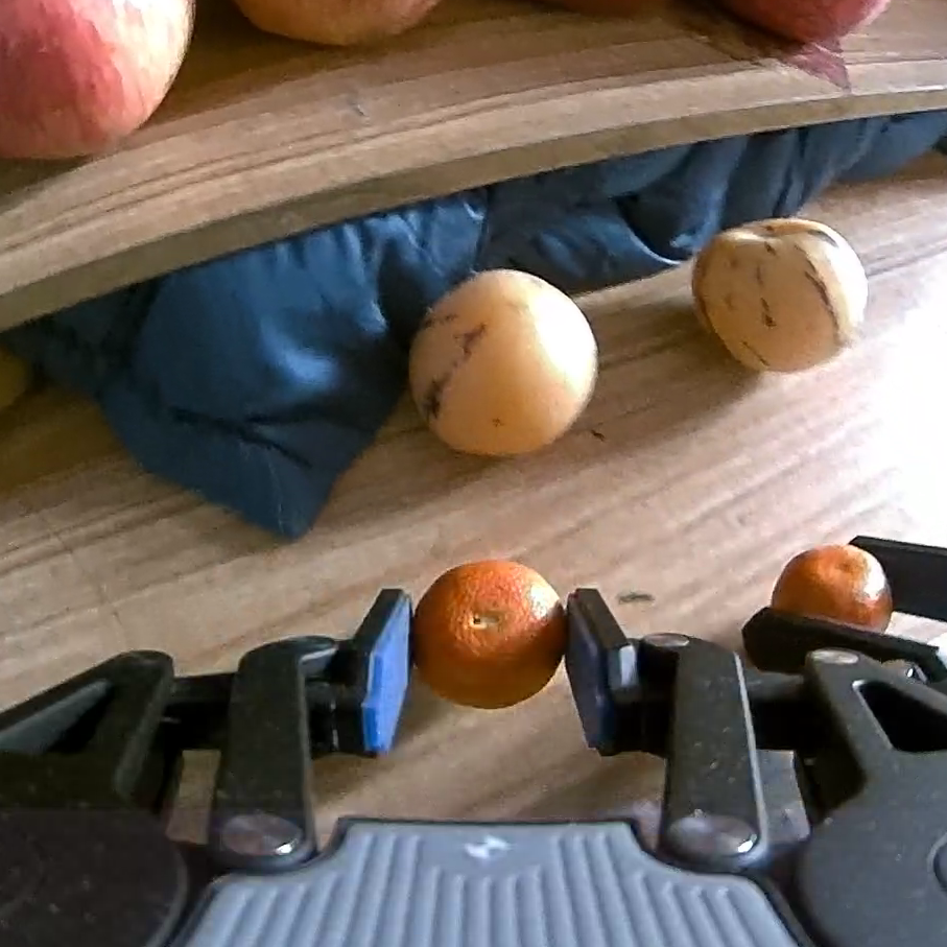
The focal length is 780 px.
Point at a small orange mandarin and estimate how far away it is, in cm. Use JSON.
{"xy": [480, 617], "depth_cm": 13.5}
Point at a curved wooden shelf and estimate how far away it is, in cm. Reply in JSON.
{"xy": [377, 116], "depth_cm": 16.9}
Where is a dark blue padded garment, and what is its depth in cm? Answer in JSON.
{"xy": [270, 368], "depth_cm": 17.6}
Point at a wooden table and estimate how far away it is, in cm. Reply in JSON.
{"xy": [740, 471], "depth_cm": 21.4}
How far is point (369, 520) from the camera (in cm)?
19.4
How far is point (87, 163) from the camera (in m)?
0.153
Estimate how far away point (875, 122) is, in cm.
24.6
